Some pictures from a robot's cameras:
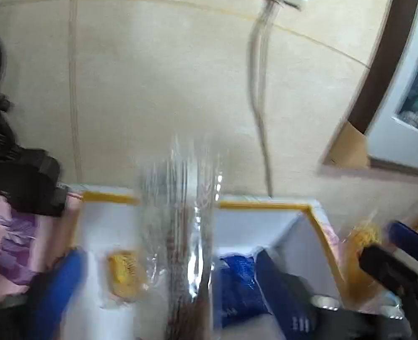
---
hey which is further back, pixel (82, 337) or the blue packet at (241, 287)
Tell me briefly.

It's the blue packet at (241, 287).

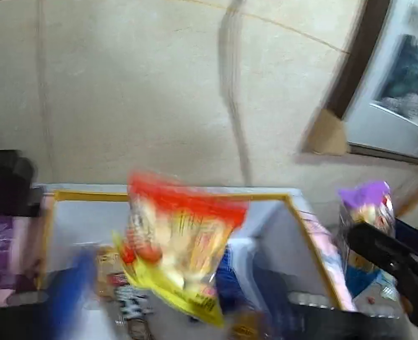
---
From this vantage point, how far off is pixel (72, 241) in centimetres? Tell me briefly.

Depth: 31.3 centimetres.

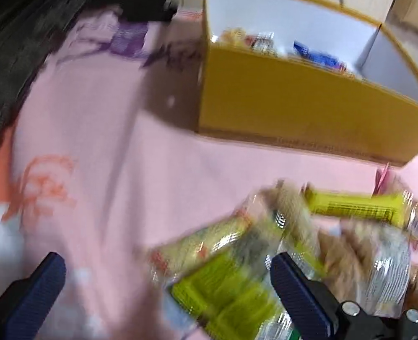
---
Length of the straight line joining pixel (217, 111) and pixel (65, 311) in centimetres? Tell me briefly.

About 23.5 centimetres apart.

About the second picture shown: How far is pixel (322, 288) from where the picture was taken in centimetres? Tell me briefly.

28.6 centimetres, roughly.

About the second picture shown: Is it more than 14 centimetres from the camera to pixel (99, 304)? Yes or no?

Yes.

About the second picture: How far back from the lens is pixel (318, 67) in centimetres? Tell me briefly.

About 39.4 centimetres from the camera.

